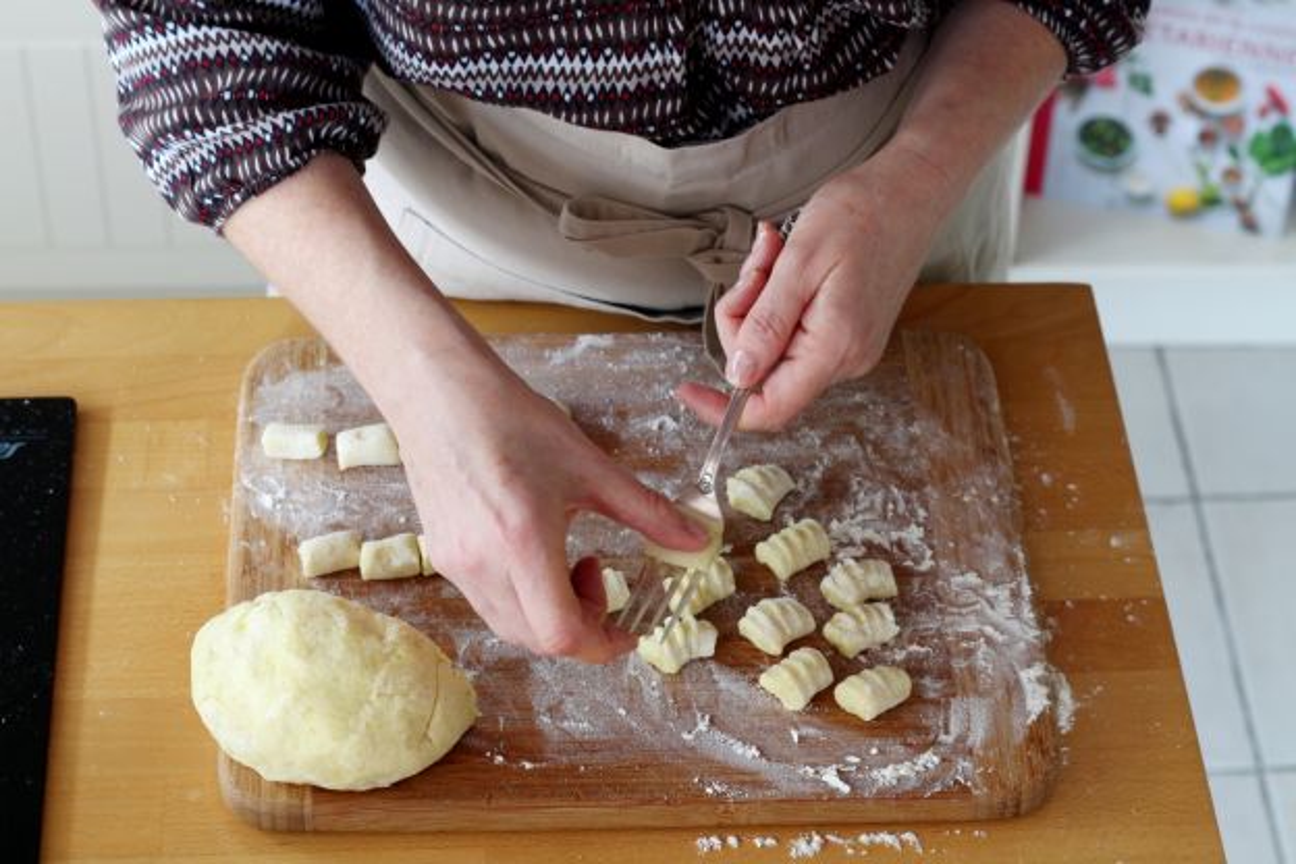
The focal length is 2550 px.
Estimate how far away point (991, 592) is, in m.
1.222
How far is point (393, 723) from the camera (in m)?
1.128
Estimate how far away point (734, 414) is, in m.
1.193
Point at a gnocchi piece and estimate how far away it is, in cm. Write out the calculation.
Pixel: (794, 549)
Edge pixels: (761, 561), (827, 534)
Size in the image = √((827 - 761)² + (561 - 534)²) = 71 px
Real size ≈ 3.4 cm
Distance from the camera = focal length × real size / size in the image = 2550 × 3.4 / 71 = 122.1 cm
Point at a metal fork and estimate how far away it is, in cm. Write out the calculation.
Pixel: (700, 497)
Edge pixels: (651, 630), (788, 214)
Size in the image = √((788 - 651)² + (630 - 214)²) = 438 px
Real size ≈ 19.8 cm
Distance from the camera = focal length × real size / size in the image = 2550 × 19.8 / 438 = 115.3 cm
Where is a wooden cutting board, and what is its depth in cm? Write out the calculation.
Pixel: (713, 713)
Edge pixels: (233, 588), (1043, 632)
Size in the image = √((1043 - 233)² + (632 - 588)²) = 811 px
Real size ≈ 38.1 cm
Distance from the camera = focal length × real size / size in the image = 2550 × 38.1 / 811 = 119.8 cm
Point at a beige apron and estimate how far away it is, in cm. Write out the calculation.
Pixel: (634, 198)
Edge pixels: (379, 198), (1002, 192)
Size in the image = √((1002 - 379)² + (198 - 192)²) = 623 px
Real size ≈ 31.6 cm
Distance from the camera = focal length × real size / size in the image = 2550 × 31.6 / 623 = 129.3 cm
